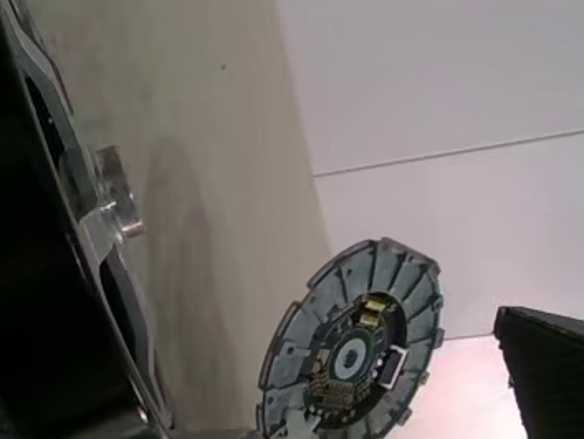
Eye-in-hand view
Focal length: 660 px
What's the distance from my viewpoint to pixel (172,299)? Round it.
Maybe 0.23m.
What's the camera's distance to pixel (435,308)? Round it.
Close to 0.26m.
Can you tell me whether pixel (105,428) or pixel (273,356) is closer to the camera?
It's pixel (105,428).
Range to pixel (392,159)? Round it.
Its depth is about 0.79m.
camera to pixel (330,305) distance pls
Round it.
0.23m.
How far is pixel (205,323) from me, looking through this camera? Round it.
About 0.27m from the camera.
